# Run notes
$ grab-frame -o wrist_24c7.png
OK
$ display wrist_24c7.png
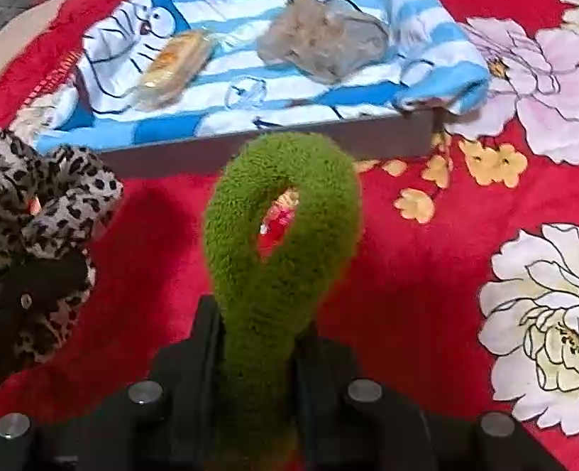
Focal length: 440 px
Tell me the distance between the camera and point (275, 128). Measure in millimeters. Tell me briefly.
Point (275, 128) sits 258 millimeters from the camera.
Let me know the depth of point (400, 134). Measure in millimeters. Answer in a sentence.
Seen from the camera, point (400, 134) lies at a depth of 247 millimeters.
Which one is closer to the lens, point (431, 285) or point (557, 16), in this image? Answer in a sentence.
When point (431, 285) and point (557, 16) are compared by distance to the camera, the closer is point (431, 285).
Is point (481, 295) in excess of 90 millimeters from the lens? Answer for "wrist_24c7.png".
yes
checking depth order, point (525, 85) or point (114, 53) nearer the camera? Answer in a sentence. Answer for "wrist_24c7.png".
Comparing point (525, 85) with point (114, 53), the nearer to the camera is point (525, 85).
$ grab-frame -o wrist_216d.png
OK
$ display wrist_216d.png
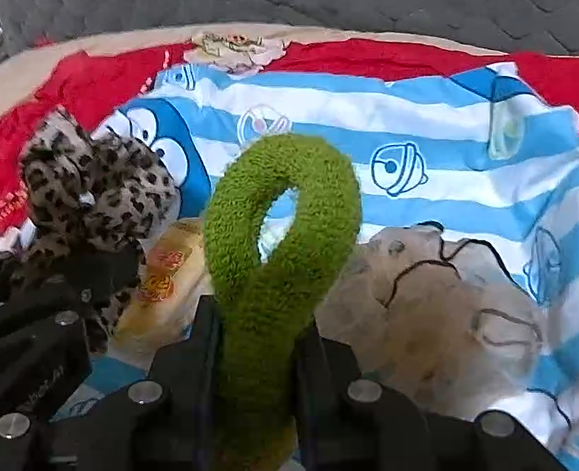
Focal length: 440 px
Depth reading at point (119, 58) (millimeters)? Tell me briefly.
The depth of point (119, 58) is 415 millimeters.
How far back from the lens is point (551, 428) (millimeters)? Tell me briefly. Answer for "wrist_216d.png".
Point (551, 428) is at a depth of 144 millimeters.
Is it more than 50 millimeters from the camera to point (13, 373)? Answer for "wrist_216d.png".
yes
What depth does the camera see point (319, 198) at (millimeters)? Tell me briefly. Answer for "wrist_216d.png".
Point (319, 198) lies at roughly 103 millimeters from the camera.
